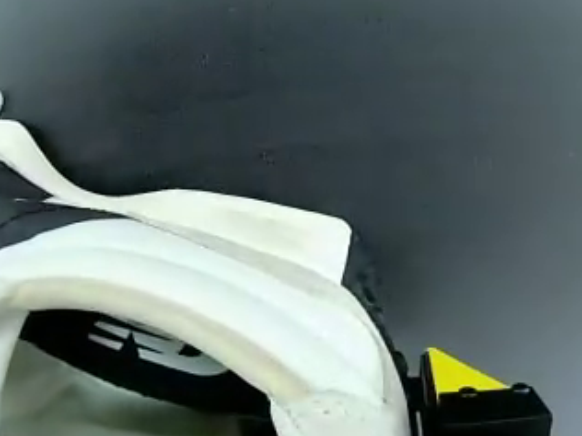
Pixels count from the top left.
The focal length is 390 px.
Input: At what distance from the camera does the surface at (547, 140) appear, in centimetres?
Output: 14.1 centimetres
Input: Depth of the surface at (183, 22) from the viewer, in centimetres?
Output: 14.2 centimetres
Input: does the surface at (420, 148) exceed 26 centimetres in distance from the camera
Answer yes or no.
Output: no
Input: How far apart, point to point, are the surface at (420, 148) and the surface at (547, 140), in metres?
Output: 0.061 metres
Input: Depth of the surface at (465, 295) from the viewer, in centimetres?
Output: 15.1 centimetres
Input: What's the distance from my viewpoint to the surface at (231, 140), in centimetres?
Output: 14.6 centimetres
